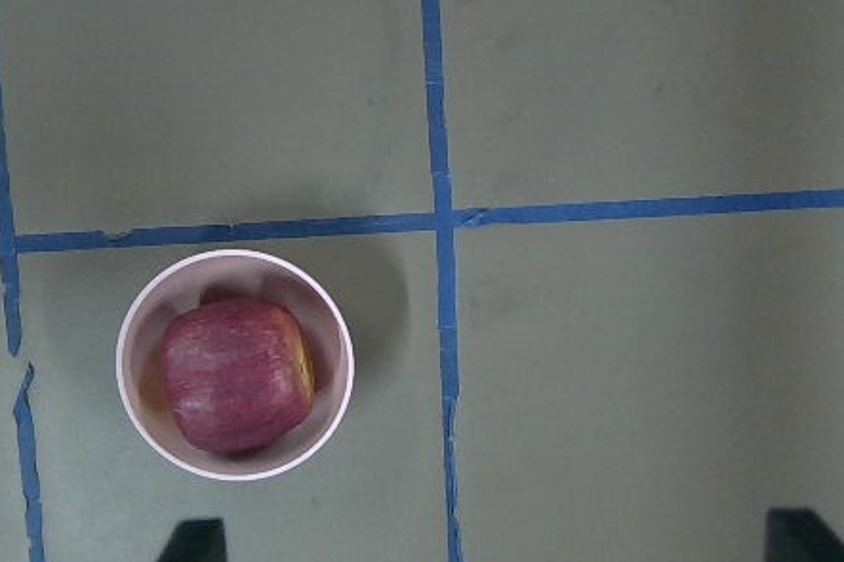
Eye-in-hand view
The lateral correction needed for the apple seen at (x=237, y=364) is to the left.
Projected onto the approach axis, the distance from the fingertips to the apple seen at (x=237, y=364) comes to 276 millimeters.
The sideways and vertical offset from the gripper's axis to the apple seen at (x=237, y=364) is 108 millimeters to the left and 45 millimeters down.
